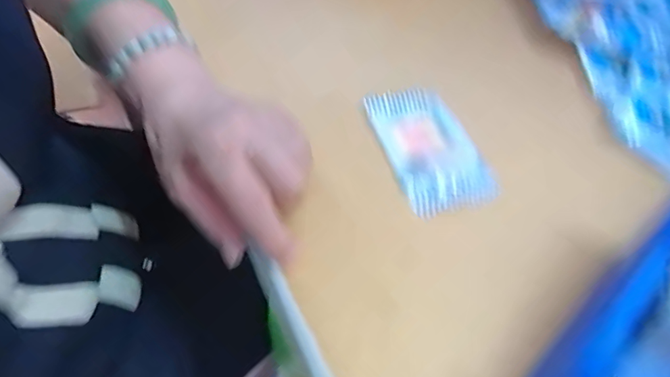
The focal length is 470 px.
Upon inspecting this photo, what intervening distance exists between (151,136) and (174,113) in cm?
2.1

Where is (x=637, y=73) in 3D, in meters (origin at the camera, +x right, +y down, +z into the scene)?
(0.251, -0.095, 0.390)

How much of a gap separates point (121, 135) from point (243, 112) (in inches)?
14.87

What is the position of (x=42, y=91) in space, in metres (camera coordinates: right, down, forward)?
(-0.162, -0.054, 0.267)

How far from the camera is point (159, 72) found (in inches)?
12.43

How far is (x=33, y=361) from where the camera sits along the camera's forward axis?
11.58 inches

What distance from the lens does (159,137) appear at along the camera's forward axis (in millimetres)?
296

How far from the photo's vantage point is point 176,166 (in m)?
0.288

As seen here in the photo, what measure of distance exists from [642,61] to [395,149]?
23.5cm

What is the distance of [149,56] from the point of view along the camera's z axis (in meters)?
0.319

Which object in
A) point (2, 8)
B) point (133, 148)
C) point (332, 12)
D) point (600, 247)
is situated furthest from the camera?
point (332, 12)

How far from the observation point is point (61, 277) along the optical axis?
28.8 centimetres

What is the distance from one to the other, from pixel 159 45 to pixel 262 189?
0.137 meters

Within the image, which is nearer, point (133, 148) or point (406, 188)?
point (406, 188)

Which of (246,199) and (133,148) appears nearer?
(246,199)

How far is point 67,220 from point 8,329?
7.5 centimetres

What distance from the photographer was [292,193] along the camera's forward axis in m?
0.267

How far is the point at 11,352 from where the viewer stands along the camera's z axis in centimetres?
29.0

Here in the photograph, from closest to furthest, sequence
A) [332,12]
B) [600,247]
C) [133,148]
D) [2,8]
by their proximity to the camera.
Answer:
[2,8], [600,247], [133,148], [332,12]

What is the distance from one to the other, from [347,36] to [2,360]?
1.782 ft

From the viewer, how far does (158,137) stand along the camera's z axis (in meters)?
0.297

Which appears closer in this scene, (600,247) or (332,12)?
(600,247)

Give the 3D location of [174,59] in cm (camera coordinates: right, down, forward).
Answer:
(-10.8, -8.6, 32.3)
